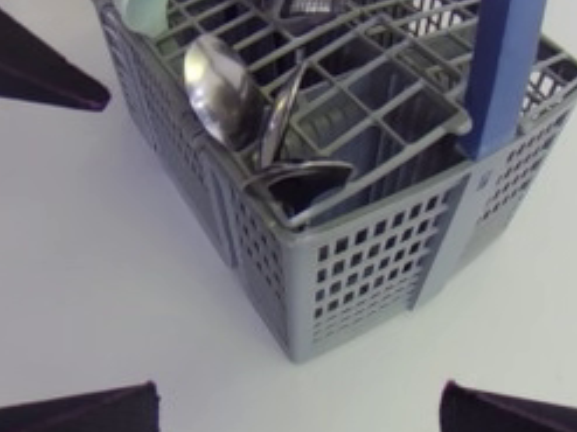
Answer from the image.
The width across the spoon at (225, 99) works out to 0.018m.
Looking at the spoon at (225, 99) and the basket, the camera sits closer to the spoon.
